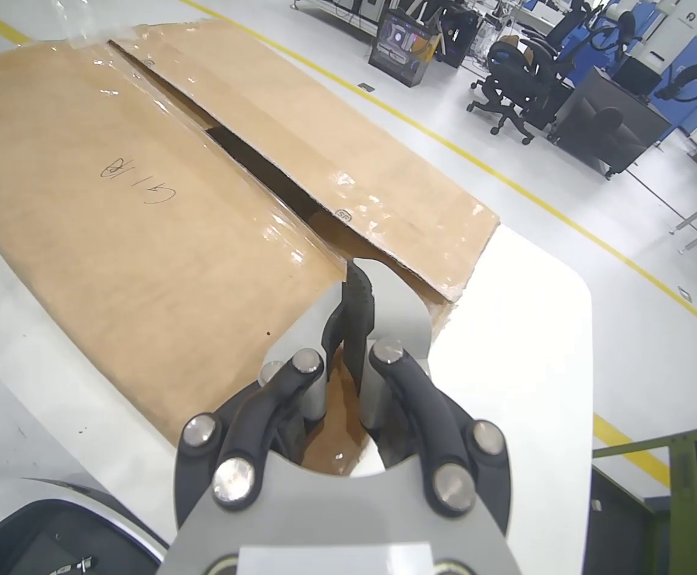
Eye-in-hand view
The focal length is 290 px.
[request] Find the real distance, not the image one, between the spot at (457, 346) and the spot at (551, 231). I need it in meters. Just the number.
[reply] 1.98
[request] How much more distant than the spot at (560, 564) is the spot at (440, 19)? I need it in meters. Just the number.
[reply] 2.84
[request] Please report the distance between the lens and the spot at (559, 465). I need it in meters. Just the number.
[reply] 0.30
